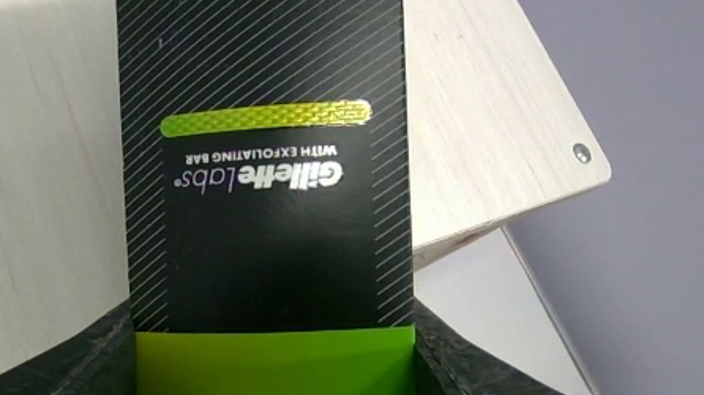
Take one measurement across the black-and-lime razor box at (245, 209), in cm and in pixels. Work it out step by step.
True size ≈ 5.2 cm
Endpoints: (126, 214), (407, 203)
Size in the image = √((407 - 126)² + (214 - 203)²) = 281 px
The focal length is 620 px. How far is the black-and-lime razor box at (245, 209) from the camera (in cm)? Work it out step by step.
Distance from the camera = focal length · true size / size in the image = 620 · 5.2 / 281 = 11.5 cm
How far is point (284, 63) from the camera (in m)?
0.114
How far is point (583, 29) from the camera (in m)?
0.679
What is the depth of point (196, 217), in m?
0.112
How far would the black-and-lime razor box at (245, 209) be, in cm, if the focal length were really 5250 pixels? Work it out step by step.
Distance from the camera = focal length · true size / size in the image = 5250 · 5.2 / 281 = 97.2 cm
